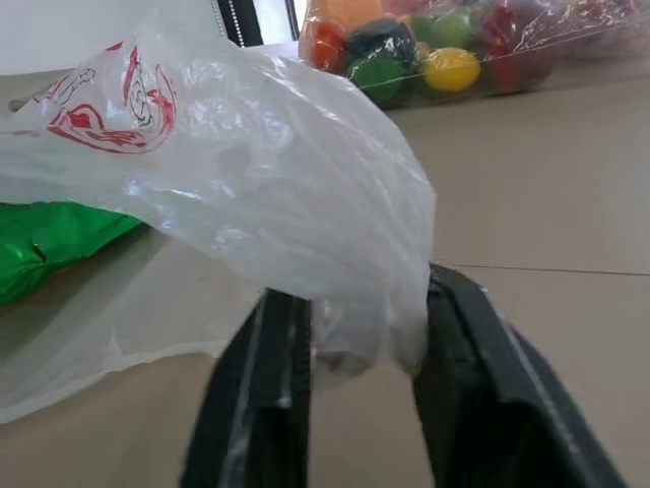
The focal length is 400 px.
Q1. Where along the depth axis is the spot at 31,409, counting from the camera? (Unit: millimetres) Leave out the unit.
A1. 141

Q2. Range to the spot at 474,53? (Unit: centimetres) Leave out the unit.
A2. 26.7

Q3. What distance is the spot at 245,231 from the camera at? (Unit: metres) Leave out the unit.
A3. 0.075

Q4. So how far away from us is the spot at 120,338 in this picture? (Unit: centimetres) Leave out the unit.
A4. 16.3

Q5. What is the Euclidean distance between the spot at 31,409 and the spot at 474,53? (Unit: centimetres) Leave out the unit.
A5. 30.6

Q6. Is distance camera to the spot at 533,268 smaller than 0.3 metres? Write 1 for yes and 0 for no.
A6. 1

